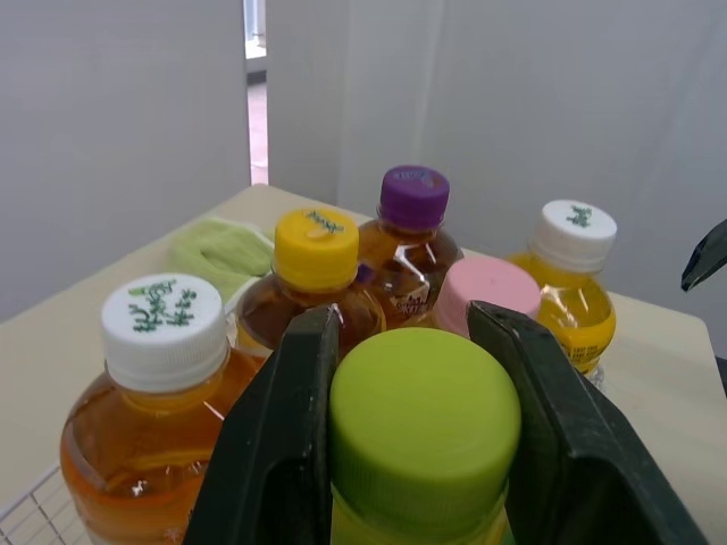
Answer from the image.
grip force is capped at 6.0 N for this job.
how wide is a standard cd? a standard cd is 12 cm across.
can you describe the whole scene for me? several plastic drink bottles stand on a cream-coloured table, with white, yellow, purple, pink and green caps. a light green cloth lies behind them and part of a white wire grid shows at the lower left. plain grey panels fill the background.
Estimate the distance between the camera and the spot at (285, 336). Roughly 7.7 centimeters.
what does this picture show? it shows a group of drink bottles with different coloured caps on a pale table, seen from behind two black gripper fingers.
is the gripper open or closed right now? it's partly open, with a finger on either side of a green-capped bottle.
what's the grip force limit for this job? 6.0 N
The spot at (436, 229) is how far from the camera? Roughly 20.0 centimeters.
